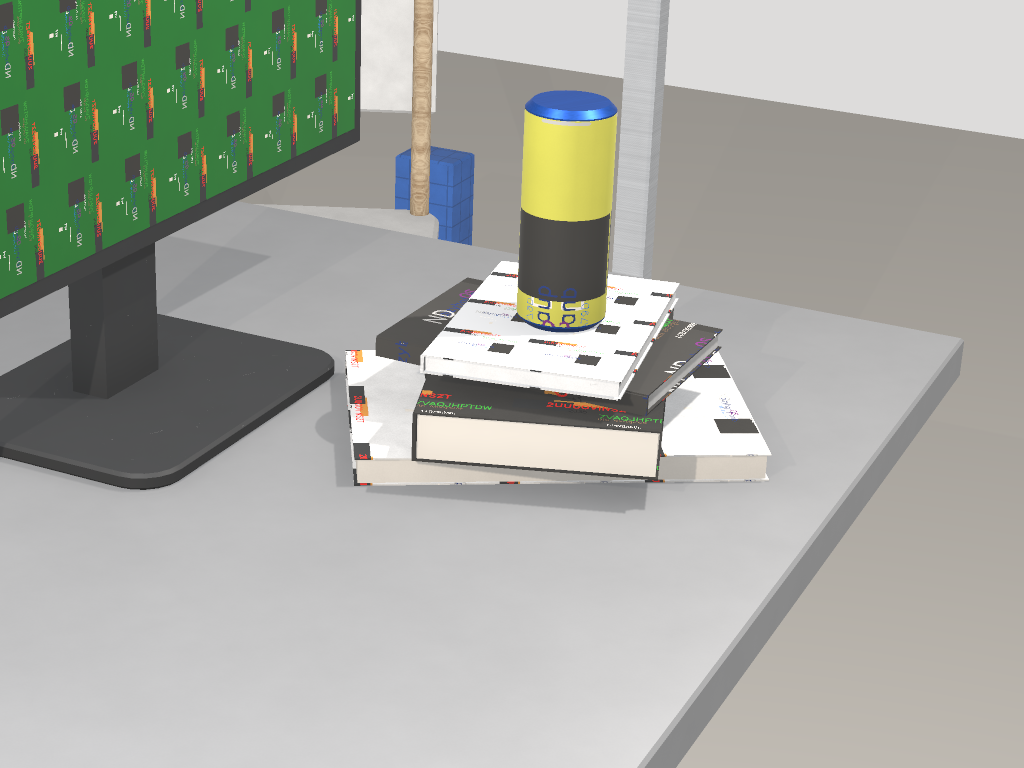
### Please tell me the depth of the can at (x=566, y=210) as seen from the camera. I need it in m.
1.20 metres

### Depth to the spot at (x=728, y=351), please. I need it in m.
1.41 metres

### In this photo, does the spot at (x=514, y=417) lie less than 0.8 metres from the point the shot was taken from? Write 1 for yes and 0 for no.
0

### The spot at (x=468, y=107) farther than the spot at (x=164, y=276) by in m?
3.87 metres

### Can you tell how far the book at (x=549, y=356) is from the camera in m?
1.20 metres

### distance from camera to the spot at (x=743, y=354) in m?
1.40 metres

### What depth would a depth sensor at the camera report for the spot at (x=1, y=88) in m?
1.10 metres

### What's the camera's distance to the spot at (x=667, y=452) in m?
1.21 metres

